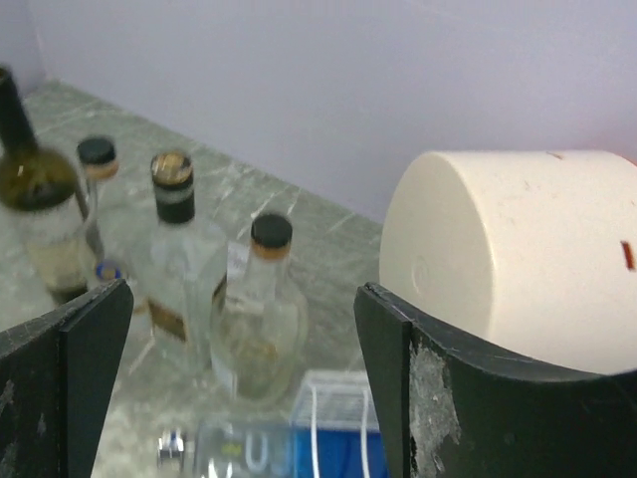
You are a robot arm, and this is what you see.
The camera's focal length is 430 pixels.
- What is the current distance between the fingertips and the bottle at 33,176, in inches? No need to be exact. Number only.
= 12
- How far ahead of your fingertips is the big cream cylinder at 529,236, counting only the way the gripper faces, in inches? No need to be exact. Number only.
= 5
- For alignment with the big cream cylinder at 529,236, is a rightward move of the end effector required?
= yes
